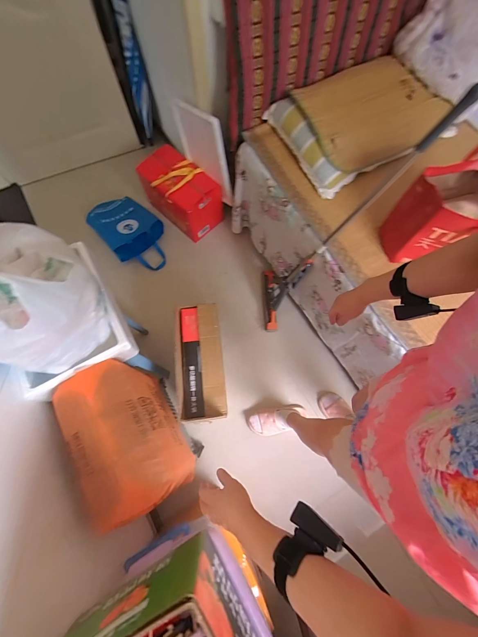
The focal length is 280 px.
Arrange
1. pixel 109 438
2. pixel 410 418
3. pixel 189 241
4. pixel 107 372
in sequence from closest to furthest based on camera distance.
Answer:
1. pixel 410 418
2. pixel 109 438
3. pixel 107 372
4. pixel 189 241

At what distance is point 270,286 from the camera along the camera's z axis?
4.831 feet

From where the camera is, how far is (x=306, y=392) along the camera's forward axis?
1337 millimetres

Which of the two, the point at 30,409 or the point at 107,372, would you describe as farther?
the point at 30,409

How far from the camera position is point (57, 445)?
1085 millimetres

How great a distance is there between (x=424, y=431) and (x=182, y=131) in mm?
1610

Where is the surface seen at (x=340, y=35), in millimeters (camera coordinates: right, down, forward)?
(422, -1175, 1148)

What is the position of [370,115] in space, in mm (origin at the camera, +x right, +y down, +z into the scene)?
(533, -825, 1125)

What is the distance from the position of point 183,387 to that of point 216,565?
53.0 centimetres

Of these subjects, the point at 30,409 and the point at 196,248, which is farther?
the point at 196,248

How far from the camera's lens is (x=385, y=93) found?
3.800ft

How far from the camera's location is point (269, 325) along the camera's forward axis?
4.669 ft

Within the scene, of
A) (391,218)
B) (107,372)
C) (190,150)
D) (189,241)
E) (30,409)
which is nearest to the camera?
(107,372)

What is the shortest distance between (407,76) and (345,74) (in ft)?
0.848

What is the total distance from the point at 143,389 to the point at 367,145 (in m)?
1.256

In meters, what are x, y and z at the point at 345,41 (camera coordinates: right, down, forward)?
(0.436, -1.141, 1.138)

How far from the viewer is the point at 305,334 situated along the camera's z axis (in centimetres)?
142.3

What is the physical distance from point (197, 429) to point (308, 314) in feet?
2.481

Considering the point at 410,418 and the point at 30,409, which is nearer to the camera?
the point at 410,418

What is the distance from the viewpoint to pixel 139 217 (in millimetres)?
1614

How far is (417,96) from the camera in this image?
3.790 feet

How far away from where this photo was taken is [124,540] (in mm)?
1054

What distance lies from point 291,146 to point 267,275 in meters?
0.603
